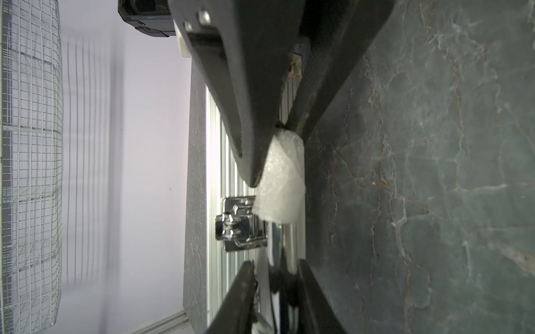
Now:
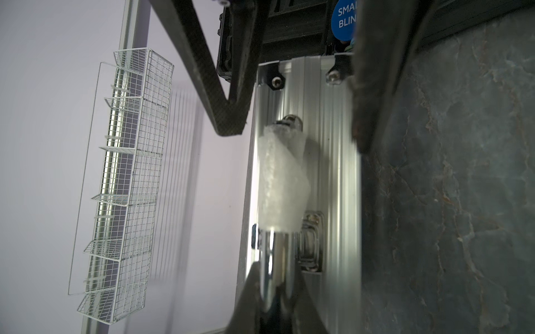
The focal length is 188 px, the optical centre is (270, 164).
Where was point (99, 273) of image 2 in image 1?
out of view
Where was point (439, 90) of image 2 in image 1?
[383, 58]
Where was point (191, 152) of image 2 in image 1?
[109, 127]
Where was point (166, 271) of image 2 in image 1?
[90, 272]
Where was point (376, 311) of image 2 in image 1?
hidden
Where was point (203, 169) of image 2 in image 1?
[130, 148]
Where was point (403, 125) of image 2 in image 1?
[346, 99]
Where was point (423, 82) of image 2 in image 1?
[368, 47]
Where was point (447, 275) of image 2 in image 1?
[379, 259]
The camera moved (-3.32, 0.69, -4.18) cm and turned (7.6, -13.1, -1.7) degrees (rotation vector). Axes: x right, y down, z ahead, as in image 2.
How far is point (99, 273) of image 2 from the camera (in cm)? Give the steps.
Same point in image 1: out of view, so can't triangulate
Estimated depth: about 48.1 cm
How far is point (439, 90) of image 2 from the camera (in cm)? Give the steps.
Same point in image 1: (383, 58)
Lens distortion: small, but non-square pixels can throw off triangulation
Estimated depth: about 18.6 cm
